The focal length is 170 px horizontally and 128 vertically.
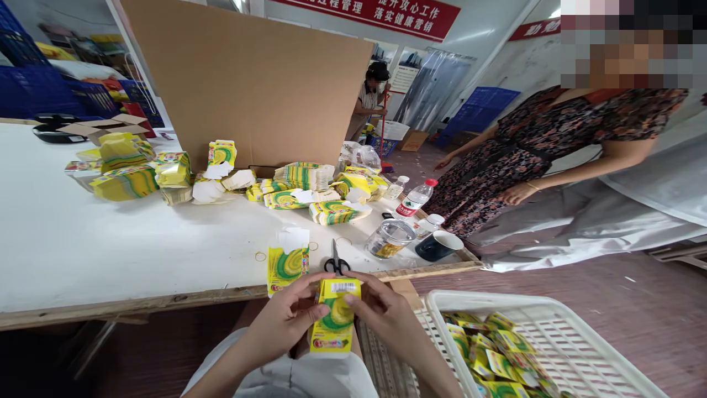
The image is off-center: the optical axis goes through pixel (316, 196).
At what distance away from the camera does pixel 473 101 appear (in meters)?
3.739

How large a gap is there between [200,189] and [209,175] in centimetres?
6.5

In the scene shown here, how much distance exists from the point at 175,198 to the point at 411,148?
13.818 feet

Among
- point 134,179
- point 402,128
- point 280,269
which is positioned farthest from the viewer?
point 402,128

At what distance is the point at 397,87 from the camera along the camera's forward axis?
3963 millimetres

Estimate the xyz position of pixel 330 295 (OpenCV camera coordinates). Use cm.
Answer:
(2.0, 18.3, 23.9)

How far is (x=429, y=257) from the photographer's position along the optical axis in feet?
1.646

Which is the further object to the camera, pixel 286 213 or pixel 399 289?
pixel 286 213

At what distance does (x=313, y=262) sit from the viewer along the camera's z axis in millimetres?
449

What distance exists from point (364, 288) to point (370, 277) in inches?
1.28

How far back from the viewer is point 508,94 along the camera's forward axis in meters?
3.301

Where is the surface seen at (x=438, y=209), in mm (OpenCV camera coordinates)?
(766, 109, 1076)

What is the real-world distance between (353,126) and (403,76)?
3343mm

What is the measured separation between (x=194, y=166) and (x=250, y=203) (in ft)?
0.970

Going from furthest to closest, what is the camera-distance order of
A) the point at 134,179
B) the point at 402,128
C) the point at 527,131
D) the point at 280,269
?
the point at 402,128
the point at 527,131
the point at 134,179
the point at 280,269

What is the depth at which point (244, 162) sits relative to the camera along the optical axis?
0.711 m

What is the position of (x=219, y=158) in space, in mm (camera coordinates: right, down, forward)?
(-311, -162, 557)

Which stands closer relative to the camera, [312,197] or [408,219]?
[312,197]

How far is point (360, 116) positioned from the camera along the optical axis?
1.968 metres

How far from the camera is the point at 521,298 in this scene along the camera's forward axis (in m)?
0.520

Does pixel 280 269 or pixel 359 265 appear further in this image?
pixel 359 265

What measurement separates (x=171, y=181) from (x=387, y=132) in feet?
10.588

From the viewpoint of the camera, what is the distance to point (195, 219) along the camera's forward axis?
0.525 meters
